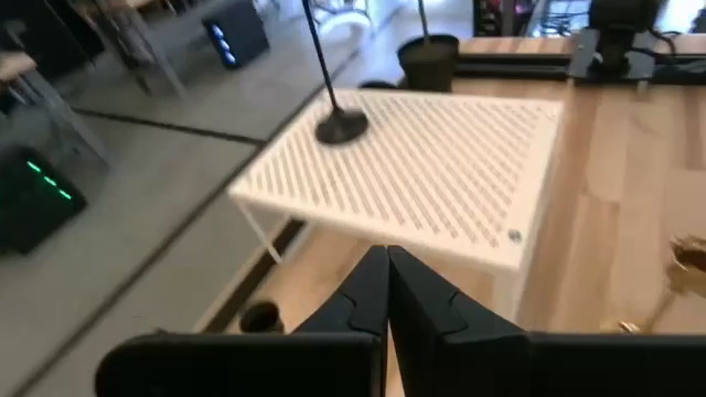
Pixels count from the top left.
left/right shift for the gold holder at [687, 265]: Right by 22.7 cm.
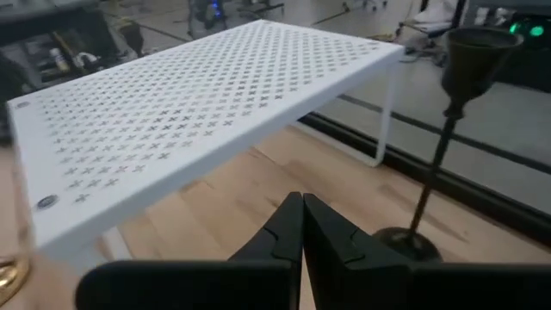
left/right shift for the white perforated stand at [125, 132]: Left by 12.0 cm.
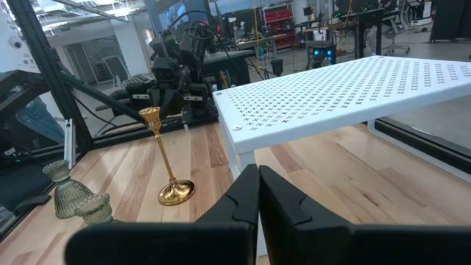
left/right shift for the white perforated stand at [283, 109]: Right by 4.3 cm.
